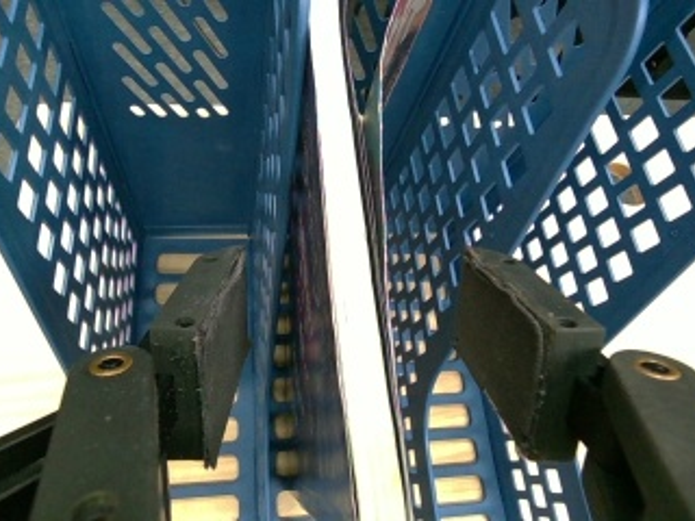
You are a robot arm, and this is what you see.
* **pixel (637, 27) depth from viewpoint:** 12.0 centimetres
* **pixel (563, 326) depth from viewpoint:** 7.8 centimetres
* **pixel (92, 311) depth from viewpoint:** 21.5 centimetres
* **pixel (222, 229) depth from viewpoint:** 35.4 centimetres
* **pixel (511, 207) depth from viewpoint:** 17.2 centimetres
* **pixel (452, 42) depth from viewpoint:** 21.0 centimetres
